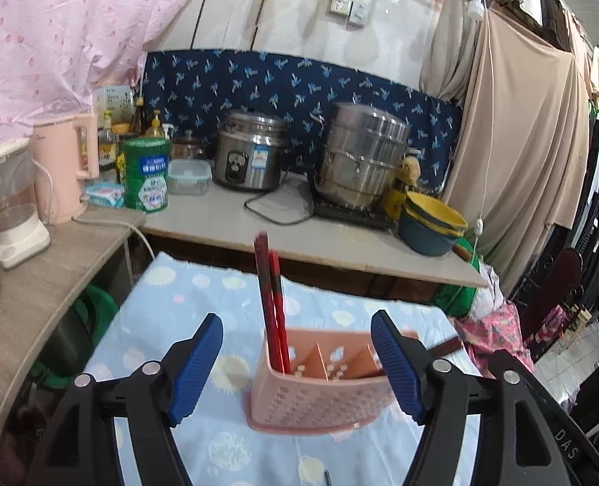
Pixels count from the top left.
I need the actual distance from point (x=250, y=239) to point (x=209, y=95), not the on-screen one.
72.7 centimeters.
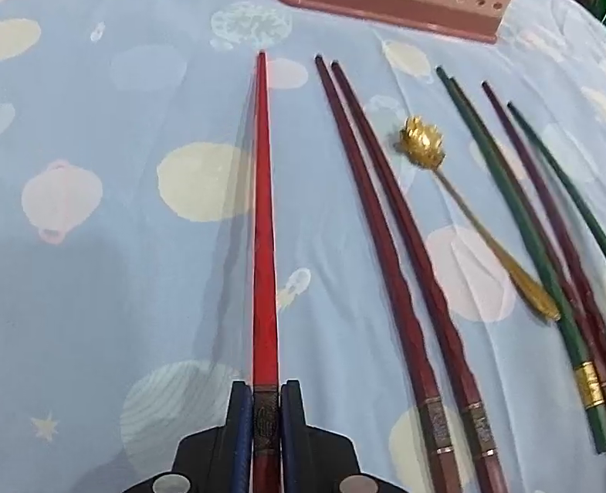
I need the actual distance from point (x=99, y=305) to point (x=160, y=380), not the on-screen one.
3.5 centimeters.
